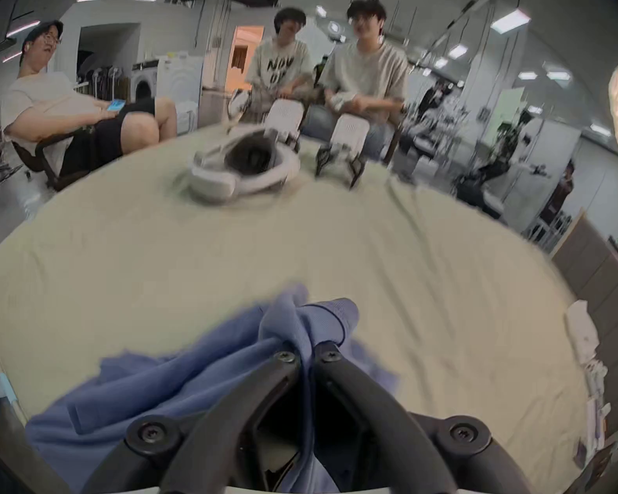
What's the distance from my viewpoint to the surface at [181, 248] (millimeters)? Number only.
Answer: 301
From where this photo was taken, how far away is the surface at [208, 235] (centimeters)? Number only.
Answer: 33.6
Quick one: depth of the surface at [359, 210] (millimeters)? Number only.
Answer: 511
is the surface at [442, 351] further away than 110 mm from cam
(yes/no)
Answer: Yes.
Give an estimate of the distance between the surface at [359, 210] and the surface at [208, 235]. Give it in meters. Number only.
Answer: 0.338
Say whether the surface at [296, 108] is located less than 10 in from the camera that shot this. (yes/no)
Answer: No.
